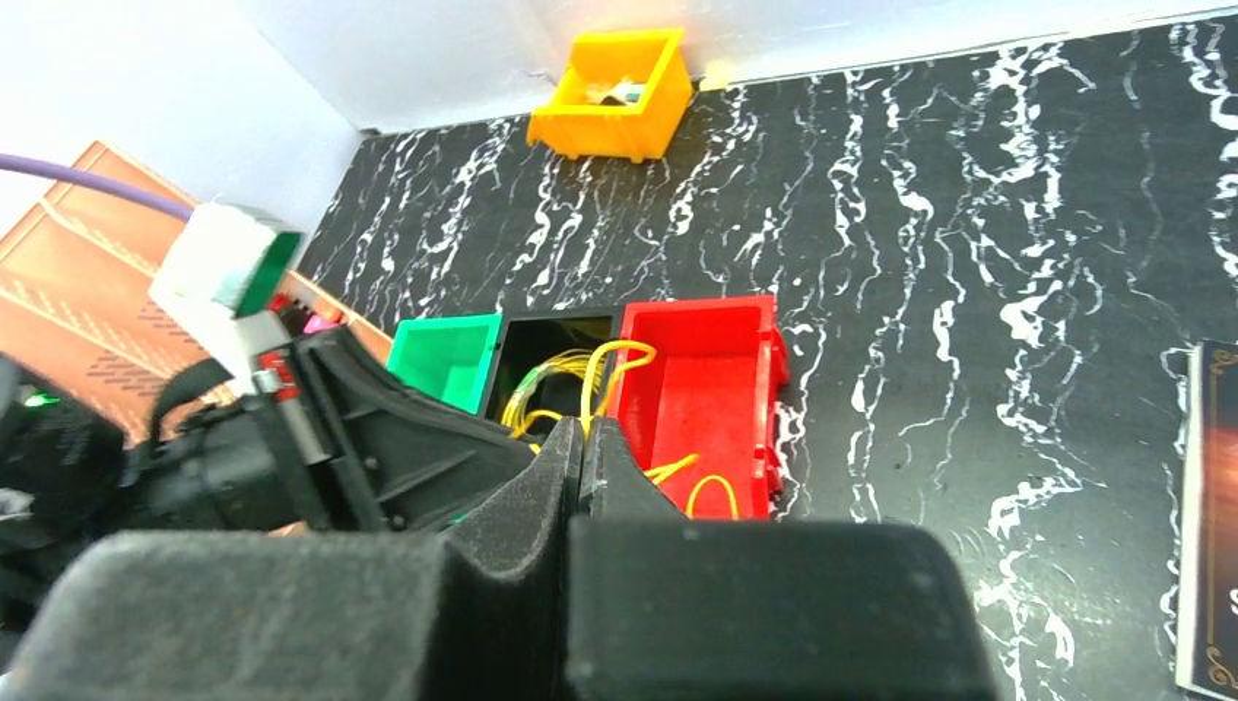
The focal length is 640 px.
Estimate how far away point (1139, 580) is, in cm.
37.2
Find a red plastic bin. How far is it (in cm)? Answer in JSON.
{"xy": [694, 400], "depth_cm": 53.7}
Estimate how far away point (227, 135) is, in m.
0.825
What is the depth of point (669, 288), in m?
0.609
